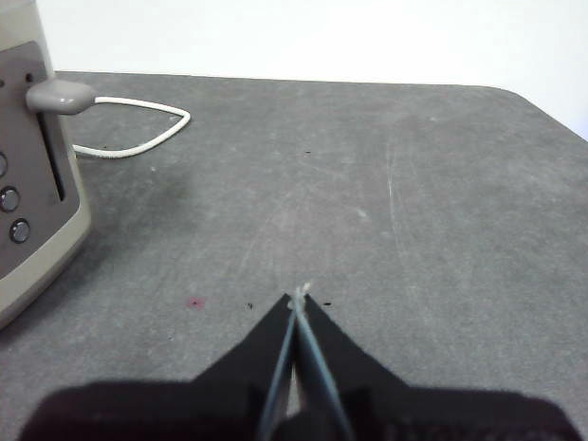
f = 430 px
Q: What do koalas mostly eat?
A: Koalas mostly eat eucalyptus leaves.
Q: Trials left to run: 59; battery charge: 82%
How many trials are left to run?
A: There are 59 trials left to run.
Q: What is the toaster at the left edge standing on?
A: a grey tabletop
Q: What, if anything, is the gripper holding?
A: The gripper isn't holding anything.
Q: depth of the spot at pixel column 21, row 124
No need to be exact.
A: 9 inches
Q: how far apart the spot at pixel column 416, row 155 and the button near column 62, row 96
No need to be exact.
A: 15 inches
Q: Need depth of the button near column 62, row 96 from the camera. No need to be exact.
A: 9 inches
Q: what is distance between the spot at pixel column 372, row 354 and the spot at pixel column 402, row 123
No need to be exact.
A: 16 inches
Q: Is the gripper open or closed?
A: closed
